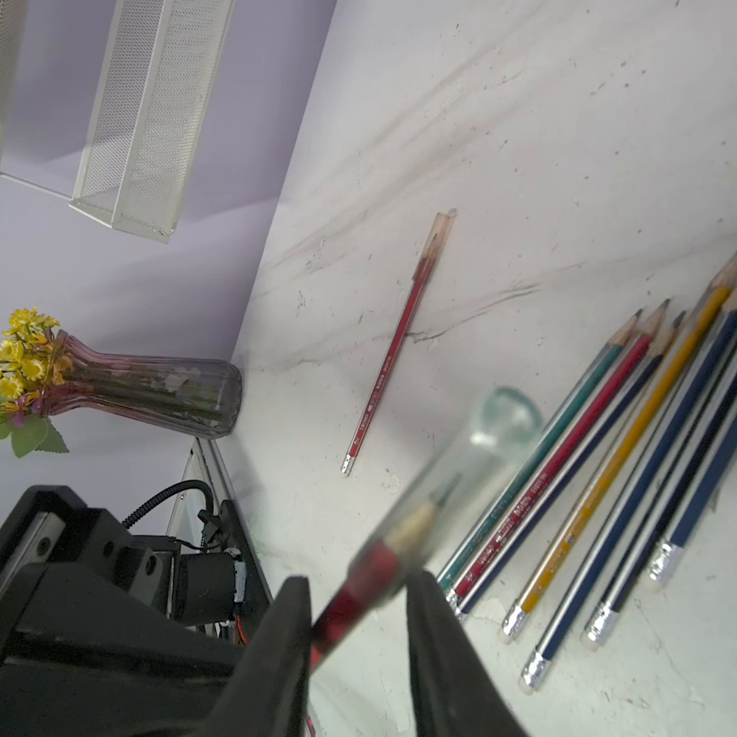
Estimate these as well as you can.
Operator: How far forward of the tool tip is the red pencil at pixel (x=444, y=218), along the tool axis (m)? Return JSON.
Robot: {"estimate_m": 0.237}
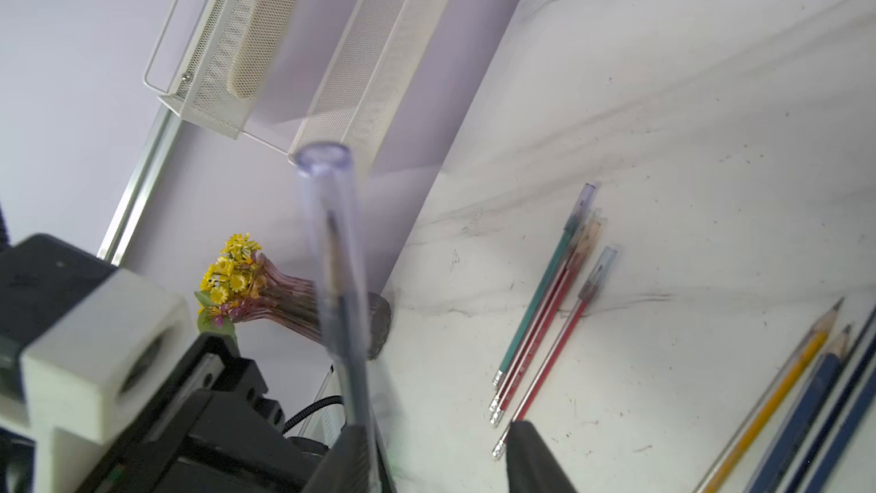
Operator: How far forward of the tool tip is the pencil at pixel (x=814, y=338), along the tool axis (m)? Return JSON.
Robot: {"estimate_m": 0.092}
